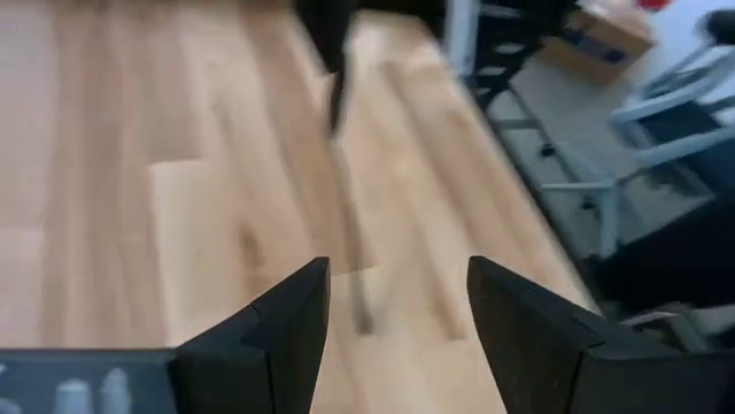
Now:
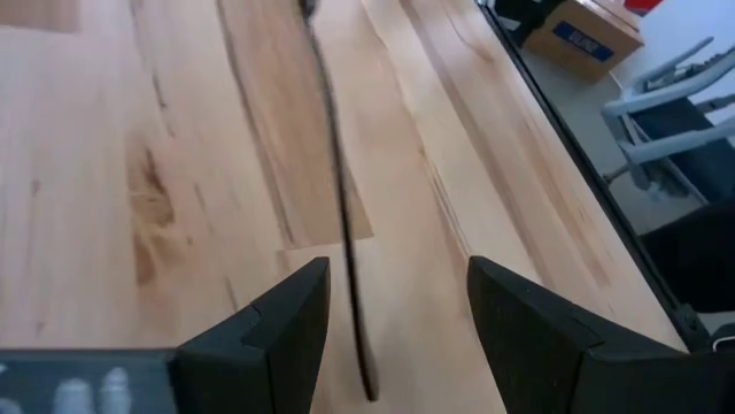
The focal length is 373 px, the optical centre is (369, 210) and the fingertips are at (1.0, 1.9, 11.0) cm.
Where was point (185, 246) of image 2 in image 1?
[268, 282]
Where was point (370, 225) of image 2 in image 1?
[373, 259]
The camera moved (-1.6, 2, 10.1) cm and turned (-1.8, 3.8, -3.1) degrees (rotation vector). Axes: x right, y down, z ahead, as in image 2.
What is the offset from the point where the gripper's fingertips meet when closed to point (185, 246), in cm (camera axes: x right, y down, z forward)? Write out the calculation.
Same point in image 1: (268, 282)
Lens distortion: small
Corrected for the turn = (268, 282) rotated by (1.8, -3.8, 3.1) degrees = (238, 265)
Parallax in x = 238 - 185 = 53 px
Pixels from centre = 238 - 369 = -131 px
Depth = (focal length * move right - pixels from centre * move ahead) / parallax = (373 * (-1.6) - (-131) * 10.1) / 53 = (-596.8 - (-1323.1)) / 53 = 726.3 / 53 = 13.7 cm
Right of the camera = (x - centre x) * depth / focal length = (185 - 369) * 13.7 / 373 = -6.8 cm
Down from the camera = (y - centre y) * depth / focal length = (246 - 210) * 13.7 / 373 = 1.3 cm
Offset = (right, down, depth) - fingertips = (-6.8, 1.3, 13.7) - (1.0, 1.9, 11.0) = (-7.8, -0.6, 2.7) cm
If I closed now, would that point be between the fingertips? no
